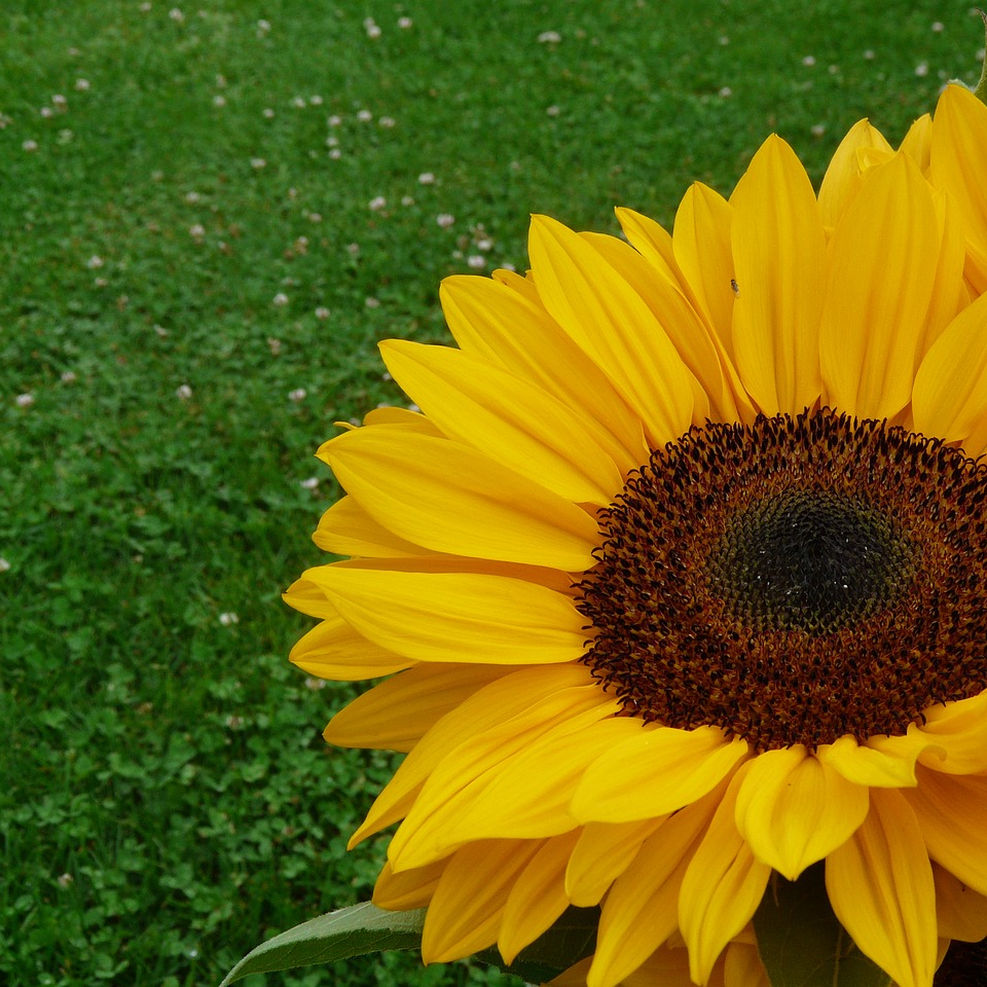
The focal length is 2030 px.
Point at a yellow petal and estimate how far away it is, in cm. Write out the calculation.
Location: (459, 499)
Edge pixels: (322, 449), (595, 546)
Size in the image = sqrt((595 - 322)^2 + (546 - 449)^2) = 290 px
Real size ≈ 5.9 cm
Distance = focal length * real size / size in the image = 2030 * 5.9 / 290 = 41.3 cm
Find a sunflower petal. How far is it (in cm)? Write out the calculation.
Location: (455, 616)
Edge pixels: (305, 577), (582, 634)
Size in the image = sqrt((582 - 305)^2 + (634 - 577)^2) = 283 px
Real size ≈ 5.5 cm
Distance = focal length * real size / size in the image = 2030 * 5.5 / 283 = 39.5 cm
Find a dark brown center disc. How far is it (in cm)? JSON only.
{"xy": [807, 579], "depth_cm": 44.9}
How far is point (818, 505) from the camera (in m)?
0.471
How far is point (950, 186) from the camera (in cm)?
41.8
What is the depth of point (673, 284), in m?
0.434
